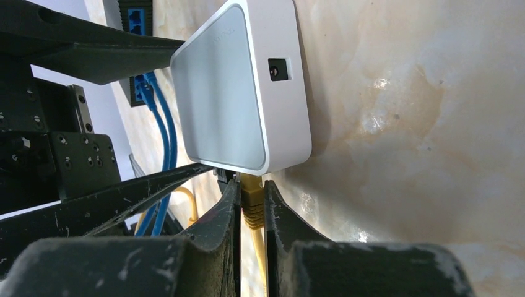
How far ahead of the fingertips, along the approach axis, is the adapter @ (238,67) in centimetres? Digits only.
1.4
Need the left-right offset of the adapter @ (238,67) wrt the fingertips. Report lengths in centimetres.
left 0.6
